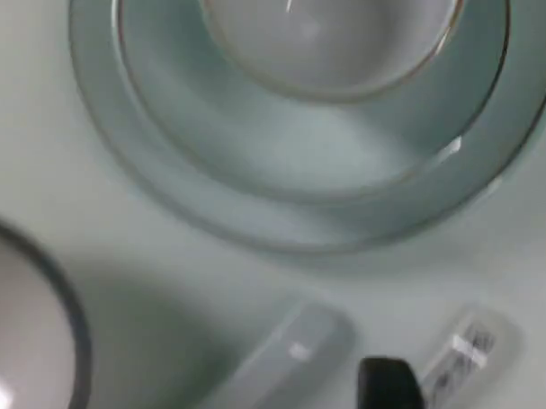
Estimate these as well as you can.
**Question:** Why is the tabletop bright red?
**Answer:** It isn't red; it's whitish.

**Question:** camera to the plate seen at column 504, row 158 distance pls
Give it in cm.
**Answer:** 30.7 cm

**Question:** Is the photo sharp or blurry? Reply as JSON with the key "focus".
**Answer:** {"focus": "blurry"}

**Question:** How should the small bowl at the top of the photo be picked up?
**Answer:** Grip it gently by its rim and lift it straight up so it doesn't knock against what is beneath it.

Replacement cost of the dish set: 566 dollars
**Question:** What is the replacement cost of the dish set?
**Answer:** 566 dollars

